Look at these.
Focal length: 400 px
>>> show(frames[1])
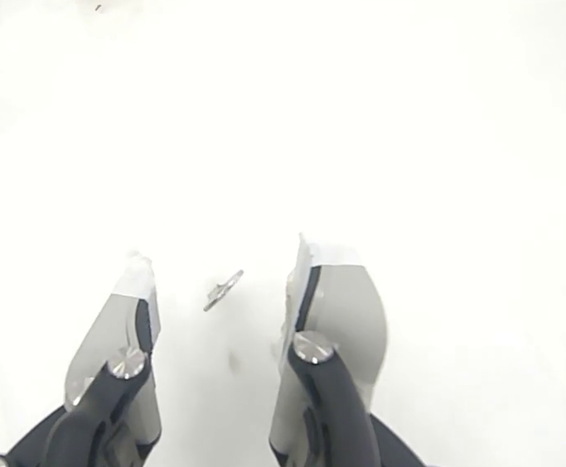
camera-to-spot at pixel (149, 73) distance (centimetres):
20.3
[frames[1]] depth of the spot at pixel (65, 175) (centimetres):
18.1
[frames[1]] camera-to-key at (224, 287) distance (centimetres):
16.0
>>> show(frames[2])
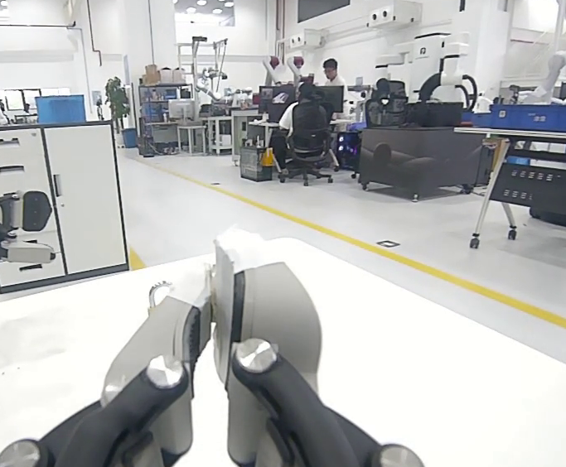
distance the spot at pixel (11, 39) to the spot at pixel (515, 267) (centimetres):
746.5
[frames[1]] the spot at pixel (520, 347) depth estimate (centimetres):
15.6
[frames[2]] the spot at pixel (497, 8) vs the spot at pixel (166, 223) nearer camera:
spot at pixel (166, 223)
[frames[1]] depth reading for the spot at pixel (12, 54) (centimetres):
21.1
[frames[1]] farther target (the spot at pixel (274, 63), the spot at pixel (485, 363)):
spot at pixel (274, 63)
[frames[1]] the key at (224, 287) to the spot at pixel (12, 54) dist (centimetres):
19.7
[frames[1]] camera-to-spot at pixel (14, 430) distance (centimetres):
14.0
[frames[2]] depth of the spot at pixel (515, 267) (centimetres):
261.8
